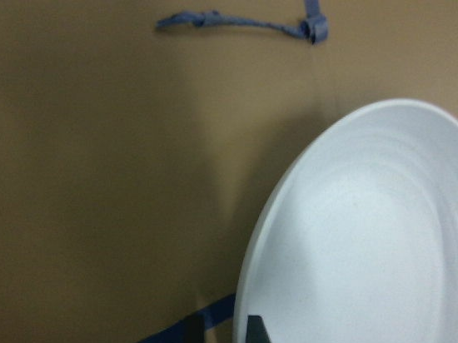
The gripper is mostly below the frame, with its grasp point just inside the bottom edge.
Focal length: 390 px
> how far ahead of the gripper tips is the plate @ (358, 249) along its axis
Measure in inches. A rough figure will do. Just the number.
2
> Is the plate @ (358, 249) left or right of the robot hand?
right
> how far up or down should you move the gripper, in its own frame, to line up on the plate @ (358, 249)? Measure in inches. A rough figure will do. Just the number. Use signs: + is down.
-1
